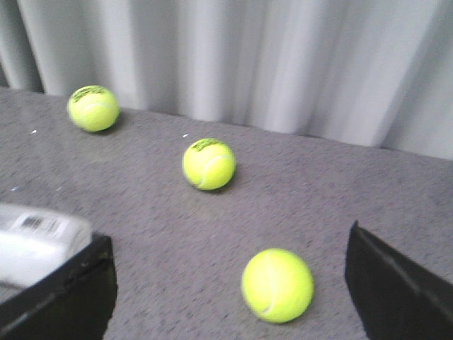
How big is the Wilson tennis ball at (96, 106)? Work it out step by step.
Actual size ≈ 7.0 cm
Edges: (69, 116), (116, 100)
Size in pixels = sqrt((116 - 69)^2 + (116 - 100)^2) = 50 px
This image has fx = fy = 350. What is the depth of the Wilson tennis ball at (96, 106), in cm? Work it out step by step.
Depth = focal length * actual size / size in pixels = 350 * 7.0 / 50 = 49.0 cm
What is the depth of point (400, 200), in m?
0.497
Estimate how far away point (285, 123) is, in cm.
59.4
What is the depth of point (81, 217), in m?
0.421
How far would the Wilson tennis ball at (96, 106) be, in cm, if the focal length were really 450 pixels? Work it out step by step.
Depth = focal length * actual size / size in pixels = 450 * 7.0 / 50 = 63.0 cm
